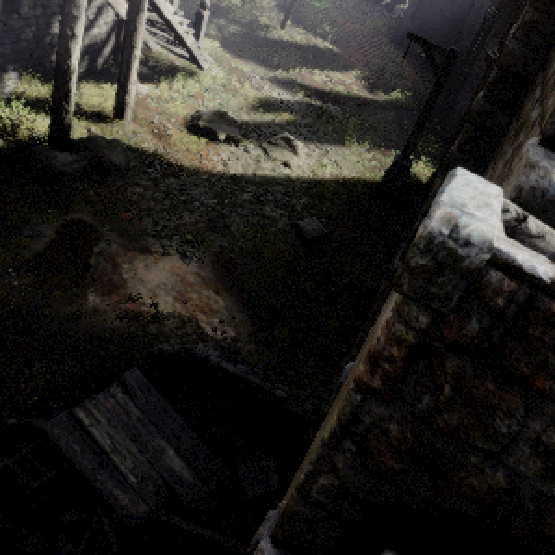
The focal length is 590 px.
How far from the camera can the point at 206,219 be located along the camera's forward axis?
1469 centimetres

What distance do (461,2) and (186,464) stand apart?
27.3 meters

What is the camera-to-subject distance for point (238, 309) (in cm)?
1279

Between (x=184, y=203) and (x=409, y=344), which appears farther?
(x=184, y=203)

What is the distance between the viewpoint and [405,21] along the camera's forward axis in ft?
96.8

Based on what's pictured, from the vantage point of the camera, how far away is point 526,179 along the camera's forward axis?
3033mm

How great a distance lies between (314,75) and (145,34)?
6839mm

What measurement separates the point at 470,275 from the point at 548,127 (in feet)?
6.85

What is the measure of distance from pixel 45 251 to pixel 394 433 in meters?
11.1

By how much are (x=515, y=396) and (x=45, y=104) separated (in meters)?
15.9

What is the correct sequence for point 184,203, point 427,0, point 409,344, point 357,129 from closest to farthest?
point 409,344 → point 184,203 → point 357,129 → point 427,0

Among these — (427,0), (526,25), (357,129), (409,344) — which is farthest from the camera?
(427,0)

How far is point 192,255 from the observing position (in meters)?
13.6

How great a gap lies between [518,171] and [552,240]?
29.8 inches

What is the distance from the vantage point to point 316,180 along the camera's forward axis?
17438 mm

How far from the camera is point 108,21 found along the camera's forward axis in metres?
17.4

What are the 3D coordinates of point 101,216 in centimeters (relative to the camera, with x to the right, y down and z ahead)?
(-363, -137, 1330)

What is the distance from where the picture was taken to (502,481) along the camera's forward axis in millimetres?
2041

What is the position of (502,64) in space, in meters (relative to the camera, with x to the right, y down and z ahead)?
(2.36, -2.25, 5.80)

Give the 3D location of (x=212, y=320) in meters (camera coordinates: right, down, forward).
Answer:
(-1.21, 0.79, 12.30)

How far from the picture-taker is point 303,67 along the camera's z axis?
2281 centimetres

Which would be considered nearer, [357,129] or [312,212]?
[312,212]

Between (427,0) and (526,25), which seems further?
(427,0)
